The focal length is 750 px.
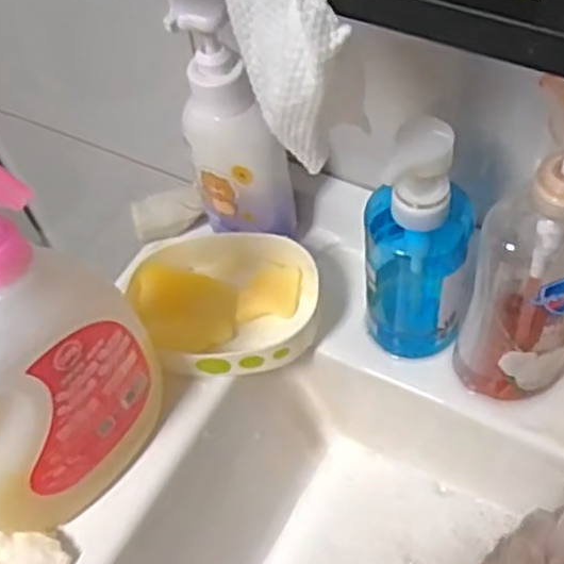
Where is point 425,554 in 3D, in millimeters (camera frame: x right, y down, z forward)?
(113, 215, 578)

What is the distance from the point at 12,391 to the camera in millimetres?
402

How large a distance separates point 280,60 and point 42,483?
28.5cm

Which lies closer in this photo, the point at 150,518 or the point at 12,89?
the point at 150,518

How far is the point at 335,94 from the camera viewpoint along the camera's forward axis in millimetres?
358

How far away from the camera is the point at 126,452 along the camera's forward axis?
51.0 centimetres

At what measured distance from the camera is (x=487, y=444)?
52.9 cm

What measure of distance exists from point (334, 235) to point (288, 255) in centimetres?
4.9

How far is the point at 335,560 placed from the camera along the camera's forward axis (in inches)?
22.80

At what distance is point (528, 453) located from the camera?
514 mm

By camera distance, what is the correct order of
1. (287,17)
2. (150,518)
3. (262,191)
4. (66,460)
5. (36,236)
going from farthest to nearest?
(36,236) → (262,191) → (150,518) → (66,460) → (287,17)

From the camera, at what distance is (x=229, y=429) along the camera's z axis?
54.8cm

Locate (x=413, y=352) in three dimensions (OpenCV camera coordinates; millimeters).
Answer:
(97, 52, 546)

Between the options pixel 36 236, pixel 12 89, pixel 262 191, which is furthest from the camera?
pixel 36 236

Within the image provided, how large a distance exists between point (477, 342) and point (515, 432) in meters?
0.080

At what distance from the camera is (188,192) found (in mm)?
610

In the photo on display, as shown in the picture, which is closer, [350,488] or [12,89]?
[350,488]

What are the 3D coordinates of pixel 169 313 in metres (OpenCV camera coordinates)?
(-0.082, 0.024, 0.574)

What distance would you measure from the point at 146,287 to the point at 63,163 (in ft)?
1.484

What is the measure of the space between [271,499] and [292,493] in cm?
2.3

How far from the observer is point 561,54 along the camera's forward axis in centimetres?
28.1

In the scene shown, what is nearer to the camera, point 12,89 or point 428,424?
point 428,424

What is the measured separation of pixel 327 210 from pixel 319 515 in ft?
0.814
